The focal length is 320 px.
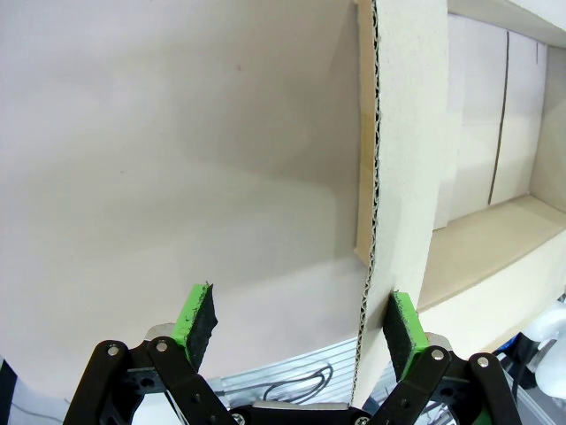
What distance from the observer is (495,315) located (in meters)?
0.287

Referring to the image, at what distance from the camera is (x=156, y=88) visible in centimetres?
20.8

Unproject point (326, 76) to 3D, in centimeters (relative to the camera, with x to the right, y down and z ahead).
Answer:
(3.6, -11.5, 24.4)

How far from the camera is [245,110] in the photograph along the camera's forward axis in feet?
0.776

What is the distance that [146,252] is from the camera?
10.27 inches

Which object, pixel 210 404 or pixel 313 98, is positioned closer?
pixel 210 404

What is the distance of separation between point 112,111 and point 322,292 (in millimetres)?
274

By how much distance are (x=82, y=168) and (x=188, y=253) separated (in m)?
0.117

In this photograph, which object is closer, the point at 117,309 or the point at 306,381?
the point at 117,309

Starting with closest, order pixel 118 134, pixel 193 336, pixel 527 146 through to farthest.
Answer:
pixel 193 336
pixel 118 134
pixel 527 146

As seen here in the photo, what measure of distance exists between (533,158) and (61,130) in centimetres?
58.8

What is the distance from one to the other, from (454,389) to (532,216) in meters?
0.385

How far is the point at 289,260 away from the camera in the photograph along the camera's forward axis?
31.3cm

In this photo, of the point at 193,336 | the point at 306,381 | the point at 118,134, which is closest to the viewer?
the point at 193,336

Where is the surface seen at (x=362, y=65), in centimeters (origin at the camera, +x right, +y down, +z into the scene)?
(6.6, -12.7, 24.3)

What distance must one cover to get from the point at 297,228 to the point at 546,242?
0.995 feet

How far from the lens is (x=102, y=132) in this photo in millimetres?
207

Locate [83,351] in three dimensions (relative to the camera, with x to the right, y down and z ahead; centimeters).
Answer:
(-21.9, 14.8, 28.4)

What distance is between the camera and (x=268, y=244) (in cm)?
29.7

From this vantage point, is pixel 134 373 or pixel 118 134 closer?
pixel 134 373

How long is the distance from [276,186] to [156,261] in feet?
0.411

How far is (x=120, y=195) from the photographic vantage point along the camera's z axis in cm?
23.2

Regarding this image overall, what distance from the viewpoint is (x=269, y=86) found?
234 millimetres
